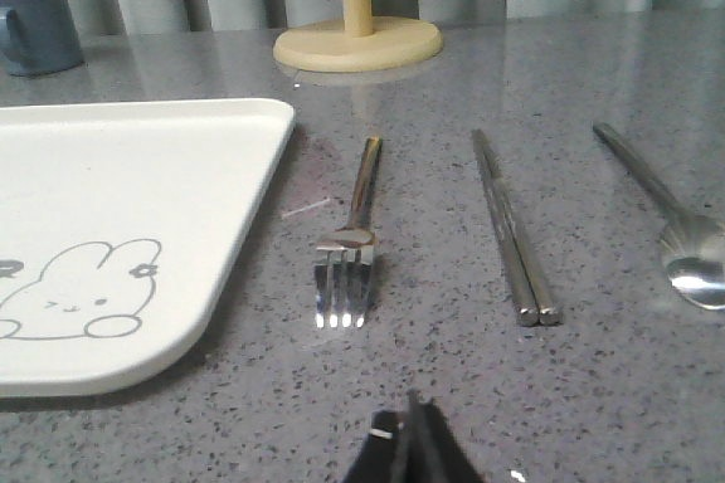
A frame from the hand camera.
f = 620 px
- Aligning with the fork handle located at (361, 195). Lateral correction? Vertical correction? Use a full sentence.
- The alignment correction needed for the fork handle located at (361, 195) in the tool frame is 2.3 cm to the left and 0.7 cm up.
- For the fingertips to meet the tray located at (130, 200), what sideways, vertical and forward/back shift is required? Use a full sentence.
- Relative to the gripper's fingertips, the tray is positioned 14.1 cm to the left, 0.1 cm up and 21.3 cm forward.
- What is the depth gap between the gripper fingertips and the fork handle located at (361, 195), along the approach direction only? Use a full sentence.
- Measured along the approach axis, the fingertips are short of the fork handle located at (361, 195) by 20.2 cm.
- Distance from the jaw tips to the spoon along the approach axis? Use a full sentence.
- The forward offset of the spoon from the gripper's fingertips along the gripper's pointing direction is 13.3 cm.
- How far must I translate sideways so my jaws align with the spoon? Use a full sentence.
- The horizontal offset in the image from the tool tip to the spoon is 11.7 cm to the right.
